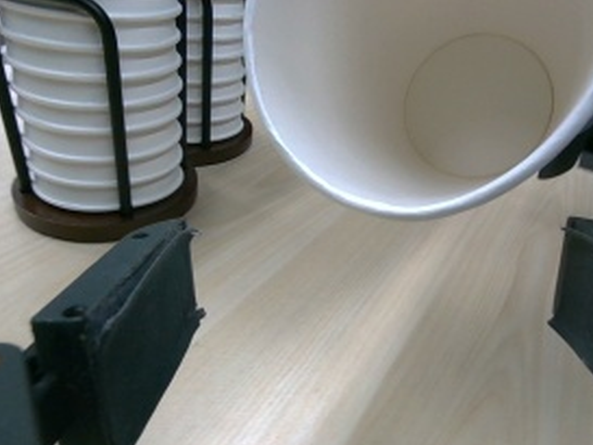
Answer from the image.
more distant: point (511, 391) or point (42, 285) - point (42, 285)
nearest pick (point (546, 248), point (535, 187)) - point (546, 248)
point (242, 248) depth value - 28.3 centimetres
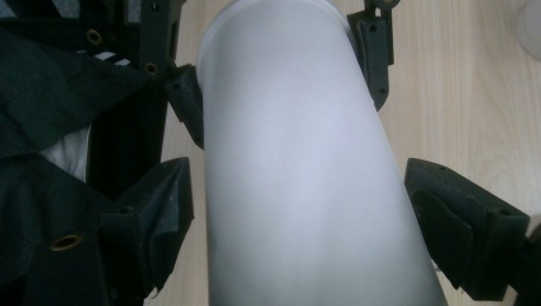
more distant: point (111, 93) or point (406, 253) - point (111, 93)
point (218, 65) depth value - 9.2 centimetres
